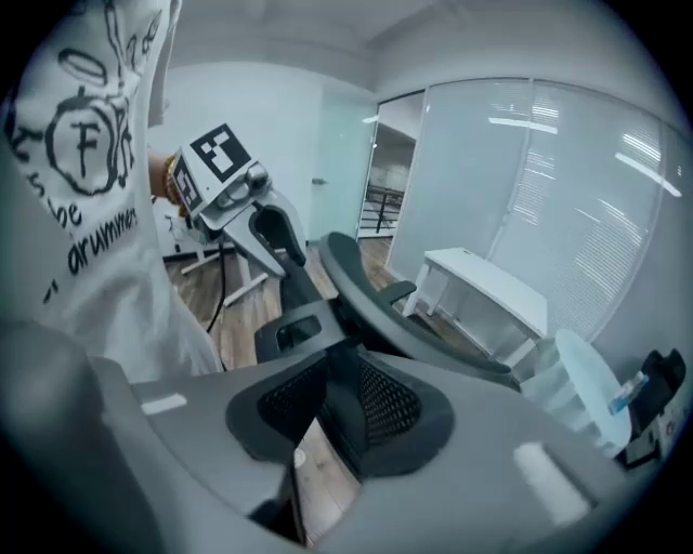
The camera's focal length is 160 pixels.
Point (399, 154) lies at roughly ten feet from the camera.
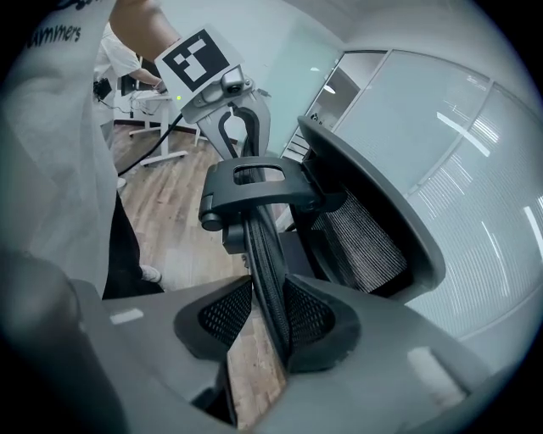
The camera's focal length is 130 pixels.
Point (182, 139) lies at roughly six feet from the camera.
